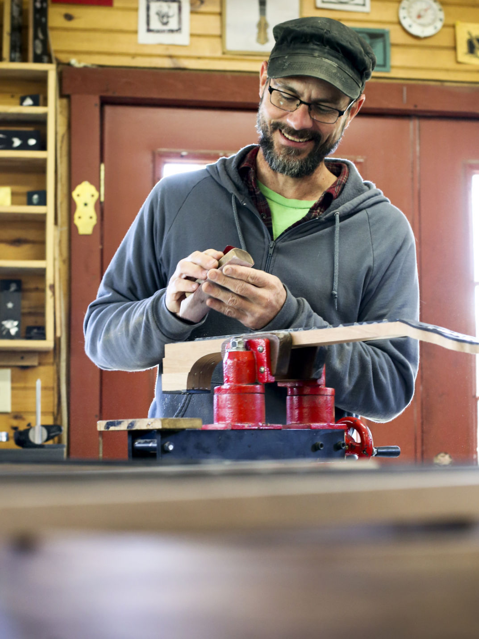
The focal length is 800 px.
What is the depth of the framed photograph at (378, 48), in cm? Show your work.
Opposite edges: (375, 28), (375, 71)
Physical size ≈ 18.1 cm
Size in the image = 71 - 28 = 43 px
Depth = focal length × physical size / size in the image = 800 × 18.1 / 43 = 336.7 cm
